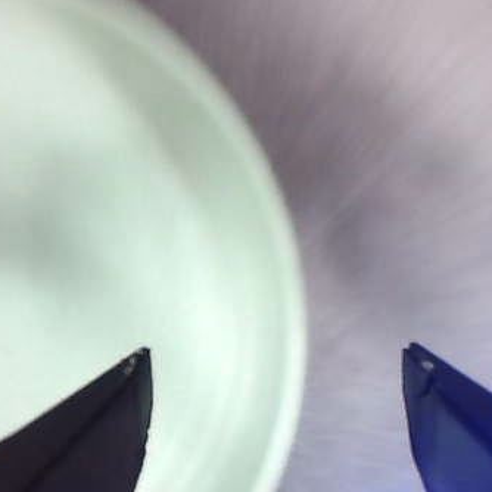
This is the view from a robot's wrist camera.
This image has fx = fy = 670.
distance gripper fingertips→the green plate seen at 18,249? Round it. 10 cm
